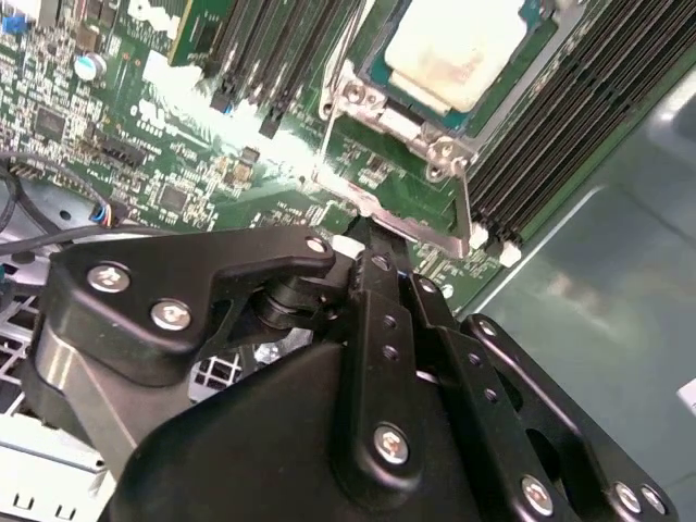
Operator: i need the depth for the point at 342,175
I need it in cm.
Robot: 19.9 cm
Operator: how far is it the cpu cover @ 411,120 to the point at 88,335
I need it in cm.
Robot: 15.0 cm
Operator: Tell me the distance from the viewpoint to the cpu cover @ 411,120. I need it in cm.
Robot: 18.0 cm
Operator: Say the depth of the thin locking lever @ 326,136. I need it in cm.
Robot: 18.6 cm
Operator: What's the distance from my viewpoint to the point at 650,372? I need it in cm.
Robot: 13.9 cm
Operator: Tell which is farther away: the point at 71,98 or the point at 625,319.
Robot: The point at 71,98
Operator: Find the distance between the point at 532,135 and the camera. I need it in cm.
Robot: 18.7 cm
